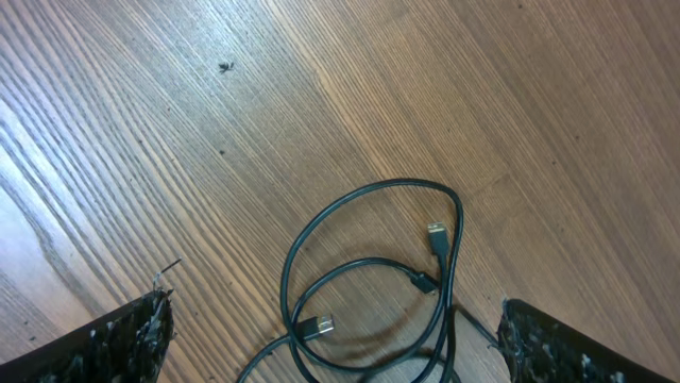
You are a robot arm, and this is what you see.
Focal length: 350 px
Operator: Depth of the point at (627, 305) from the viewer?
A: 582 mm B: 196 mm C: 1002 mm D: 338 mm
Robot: D
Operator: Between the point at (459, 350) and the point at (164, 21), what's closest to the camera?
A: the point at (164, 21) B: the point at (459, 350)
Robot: A
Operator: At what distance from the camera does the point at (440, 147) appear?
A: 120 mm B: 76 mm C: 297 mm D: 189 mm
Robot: C
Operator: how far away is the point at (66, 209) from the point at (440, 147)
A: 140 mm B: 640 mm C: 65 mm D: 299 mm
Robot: D
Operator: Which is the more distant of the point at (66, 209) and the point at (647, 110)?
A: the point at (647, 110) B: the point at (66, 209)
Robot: A
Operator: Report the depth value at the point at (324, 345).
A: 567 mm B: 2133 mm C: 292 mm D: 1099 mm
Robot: C
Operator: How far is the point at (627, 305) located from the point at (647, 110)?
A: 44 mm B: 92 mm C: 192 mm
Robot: C
